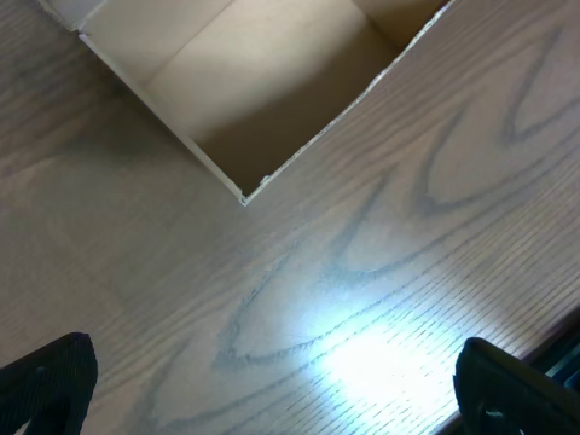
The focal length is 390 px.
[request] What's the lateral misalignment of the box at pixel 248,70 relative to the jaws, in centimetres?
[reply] left 2.0
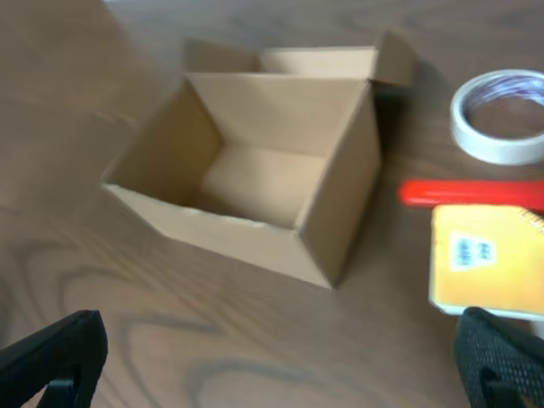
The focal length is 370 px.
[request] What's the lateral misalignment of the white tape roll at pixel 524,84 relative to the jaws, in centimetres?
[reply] right 22.1
